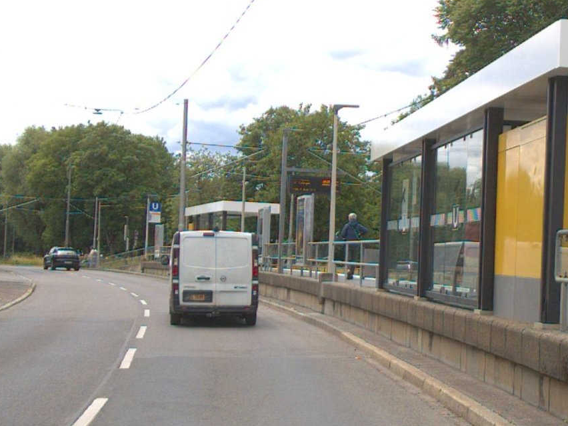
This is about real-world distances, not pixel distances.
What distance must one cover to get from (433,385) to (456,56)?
40781 mm

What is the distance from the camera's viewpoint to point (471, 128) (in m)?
14.7

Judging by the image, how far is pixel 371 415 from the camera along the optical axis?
1063 cm

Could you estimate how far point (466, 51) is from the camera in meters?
48.6

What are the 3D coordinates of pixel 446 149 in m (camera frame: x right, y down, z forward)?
(2.31, -0.86, 15.24)

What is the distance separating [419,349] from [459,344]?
2.38m

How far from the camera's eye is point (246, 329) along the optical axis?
2214 centimetres

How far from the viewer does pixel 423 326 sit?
15330 millimetres

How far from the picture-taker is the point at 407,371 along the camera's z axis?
45.4 ft

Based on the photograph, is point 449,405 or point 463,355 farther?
point 463,355

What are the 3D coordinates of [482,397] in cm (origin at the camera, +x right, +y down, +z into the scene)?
(199, 176, 1067)

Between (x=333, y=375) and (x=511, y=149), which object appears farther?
(x=333, y=375)

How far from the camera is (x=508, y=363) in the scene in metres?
11.3

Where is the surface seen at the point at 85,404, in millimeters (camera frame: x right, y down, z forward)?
(-2038, 1880, 11088)

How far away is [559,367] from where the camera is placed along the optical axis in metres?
9.21

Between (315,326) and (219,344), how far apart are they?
5.02 metres

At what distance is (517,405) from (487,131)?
12.3 feet

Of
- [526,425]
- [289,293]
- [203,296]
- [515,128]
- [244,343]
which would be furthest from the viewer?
[289,293]

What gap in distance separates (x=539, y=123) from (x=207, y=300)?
35.3 ft

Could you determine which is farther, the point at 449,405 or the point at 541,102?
the point at 541,102

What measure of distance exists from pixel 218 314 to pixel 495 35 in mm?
26428

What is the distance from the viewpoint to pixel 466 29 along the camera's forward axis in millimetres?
47145

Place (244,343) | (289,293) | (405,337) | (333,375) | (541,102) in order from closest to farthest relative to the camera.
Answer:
(541,102), (333,375), (405,337), (244,343), (289,293)
